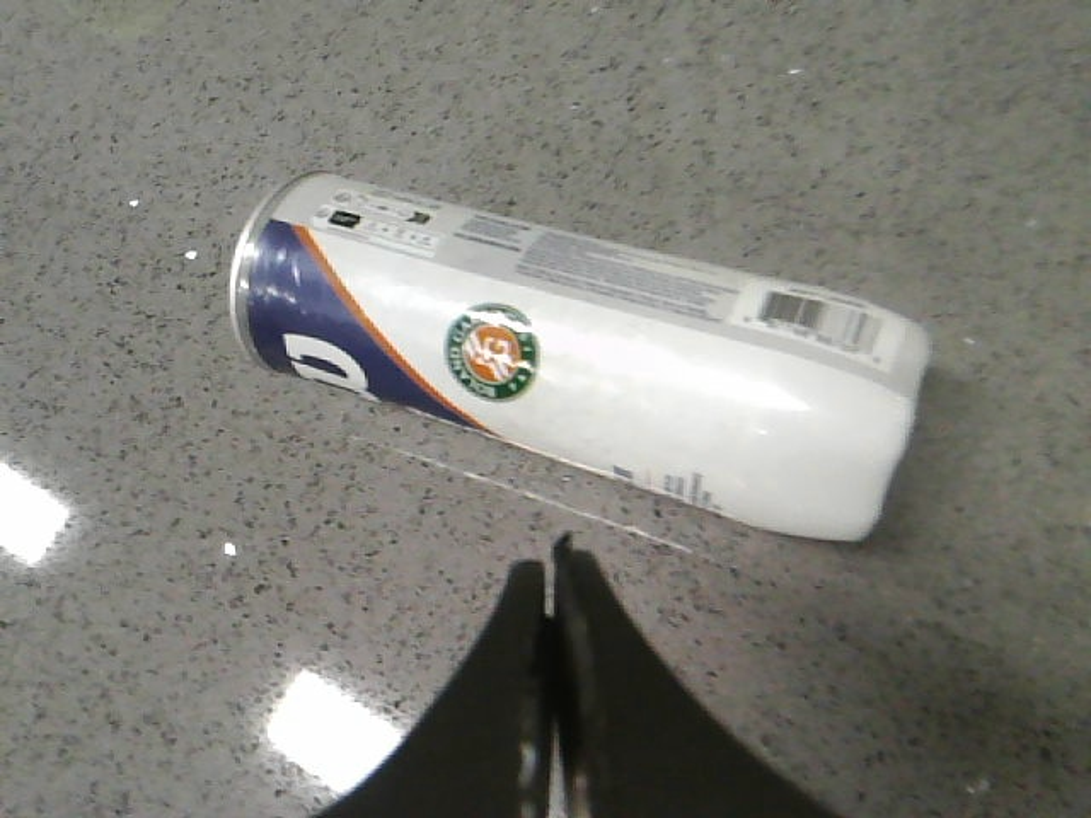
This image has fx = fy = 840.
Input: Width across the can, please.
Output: 2.6 in
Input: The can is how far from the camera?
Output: 8.5 in
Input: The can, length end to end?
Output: 8.0 in
